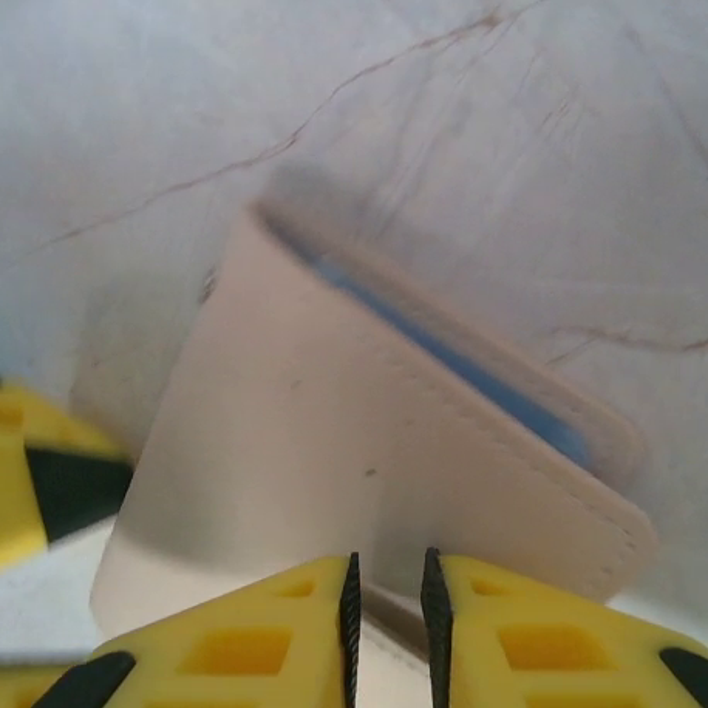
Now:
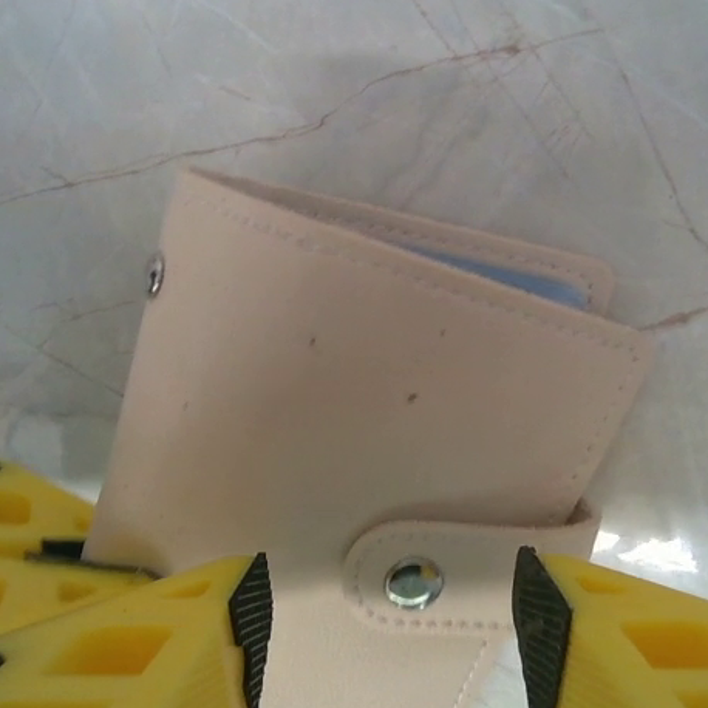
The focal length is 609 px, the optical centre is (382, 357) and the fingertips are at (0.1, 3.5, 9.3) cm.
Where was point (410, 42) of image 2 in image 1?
[375, 34]
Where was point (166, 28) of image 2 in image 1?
[138, 63]
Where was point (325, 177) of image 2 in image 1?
[304, 199]
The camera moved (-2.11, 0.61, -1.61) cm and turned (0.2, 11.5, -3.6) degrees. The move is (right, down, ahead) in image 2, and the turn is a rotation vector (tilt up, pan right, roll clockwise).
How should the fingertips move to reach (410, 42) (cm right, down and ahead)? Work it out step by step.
In image 1: (375, 34)
Lens distortion: small
Corrected for the turn = (375, 34) rotated by (-0.2, -11.5, 3.6) degrees = (272, 27)
Parallax in x = 272 - 410 = -138 px
Pixels from centre = 272 - 382 = -110 px
Depth = (focal length · move right - pixels from centre · move ahead) / parallax = (609 · (-2.11) - (-110) · (-1.61)) / (-138) = (-1284.99 - 177.1) / (-138) = -1462.09 / (-138) = 10.6 cm
Right of the camera = (x - centre x) · depth / focal length = (410 - 382) · 10.6 / 609 = 0.5 cm
Down from the camera = (y - centre y) · depth / focal length = (42 - 357) · 10.6 / 609 = -5.5 cm
From the fingertips = (right, down, depth) - fingertips = (0.5, -5.5, 10.6) - (0.1, 3.5, 9.3) = (0.4, -9.0, 1.3) cm
Between the fingers? no
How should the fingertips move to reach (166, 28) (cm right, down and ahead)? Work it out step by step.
In image 1: (138, 63)
Lens distortion: small
Corrected for the turn = (138, 63) rotated by (-0.2, -11.5, 3.6) degrees = (4, 14)
Parallax in x = 4 - 166 = -162 px
Pixels from centre = 4 - 382 = -378 px
Depth = (focal length · move right - pixels from centre · move ahead) / parallax = (609 · (-2.11) - (-378) · (-1.61)) / (-162) = (-1284.99 - 608.58) / (-162) = -1893.57 / (-162) = 11.7 cm
Right of the camera = (x - centre x) · depth / focal length = (166 - 382) · 11.7 / 609 = -4.1 cm
Down from the camera = (y - centre y) · depth / focal length = (28 - 357) · 11.7 / 609 = -6.3 cm
From the fingertips = (right, down, depth) - fingertips = (-4.1, -6.3, 11.7) - (0.1, 3.5, 9.3) = (-4.2, -9.8, 2.4) cm
Between the fingers? no
